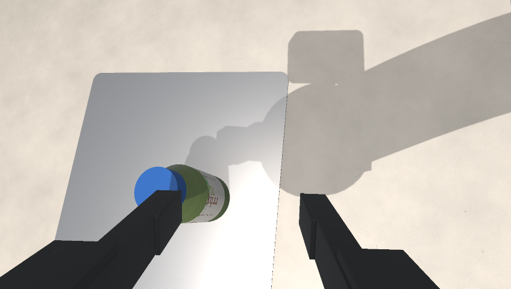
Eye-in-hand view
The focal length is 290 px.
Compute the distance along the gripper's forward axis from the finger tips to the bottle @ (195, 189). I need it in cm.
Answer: 3.8 cm from the fingertips.
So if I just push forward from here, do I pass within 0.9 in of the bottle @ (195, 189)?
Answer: No
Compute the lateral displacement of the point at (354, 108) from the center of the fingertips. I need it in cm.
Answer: It comes to 9.6 cm right.
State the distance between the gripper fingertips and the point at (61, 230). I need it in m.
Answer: Close to 0.236 m.
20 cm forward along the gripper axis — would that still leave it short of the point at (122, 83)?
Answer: No
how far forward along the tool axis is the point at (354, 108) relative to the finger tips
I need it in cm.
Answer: 11.2 cm in the pointing direction.
